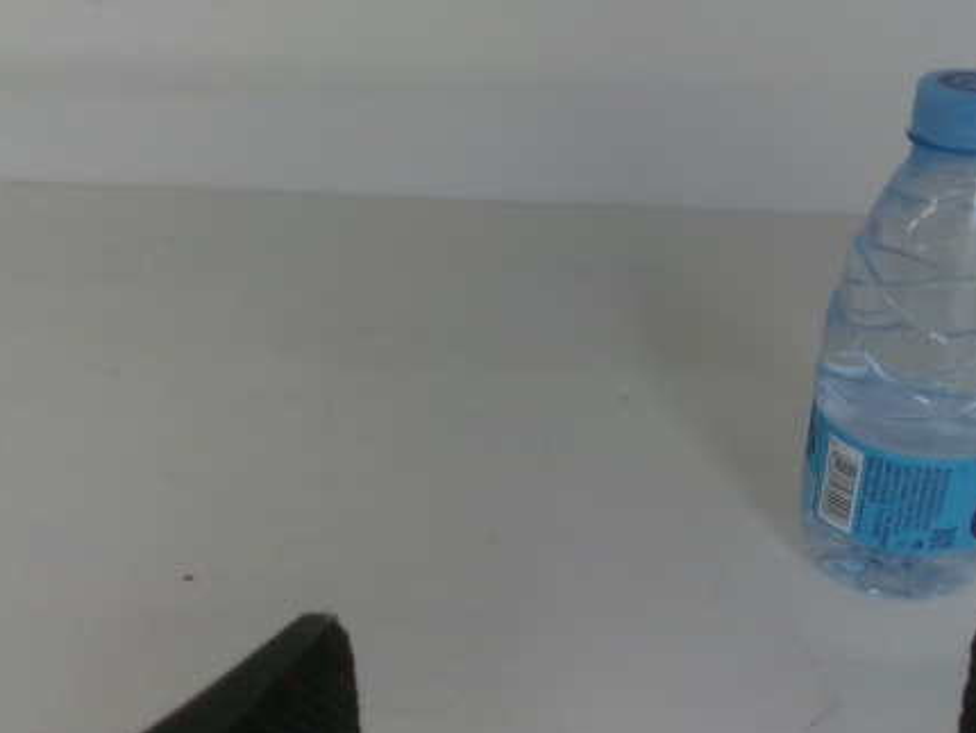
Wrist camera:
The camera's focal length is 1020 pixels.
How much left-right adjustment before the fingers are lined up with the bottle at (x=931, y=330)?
right 8.4 centimeters

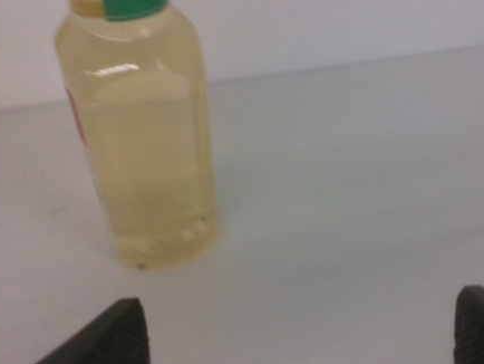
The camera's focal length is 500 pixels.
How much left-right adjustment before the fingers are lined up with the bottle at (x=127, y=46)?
left 7.1 centimeters

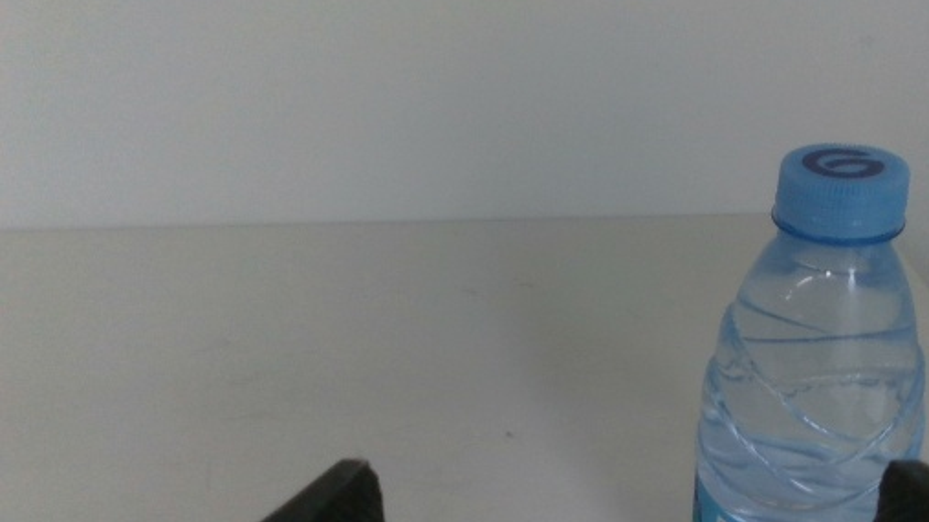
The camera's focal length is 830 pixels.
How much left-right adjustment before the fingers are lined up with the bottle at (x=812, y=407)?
right 5.3 centimeters

